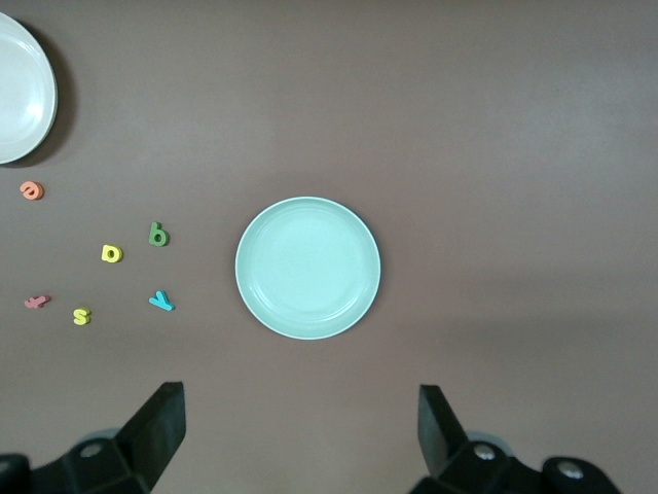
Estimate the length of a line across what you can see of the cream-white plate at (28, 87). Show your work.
Physical size ≈ 15.2 cm
Edges: (28, 33), (28, 152)
Size in pixels = 152 - 33 = 119 px
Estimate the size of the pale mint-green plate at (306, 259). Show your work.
Physical size ≈ 19.7 cm
Edges: (235, 268), (379, 268)
Size in pixels = 379 - 235 = 144 px
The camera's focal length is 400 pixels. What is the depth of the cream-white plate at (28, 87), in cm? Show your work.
Depth = focal length · physical size / size in pixels = 400 · 15.2 / 119 = 51.1 cm
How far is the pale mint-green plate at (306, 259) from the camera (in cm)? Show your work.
Depth = focal length · physical size / size in pixels = 400 · 19.7 / 144 = 54.7 cm
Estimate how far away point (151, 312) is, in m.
0.59
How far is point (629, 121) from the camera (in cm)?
52.1
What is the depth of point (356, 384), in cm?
58.9
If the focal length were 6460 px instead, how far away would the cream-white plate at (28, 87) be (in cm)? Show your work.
Depth = focal length · physical size / size in pixels = 6460 · 15.2 / 119 = 825.1 cm
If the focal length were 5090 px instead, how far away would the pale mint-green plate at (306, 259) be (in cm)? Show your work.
Depth = focal length · physical size / size in pixels = 5090 · 19.7 / 144 = 696.3 cm
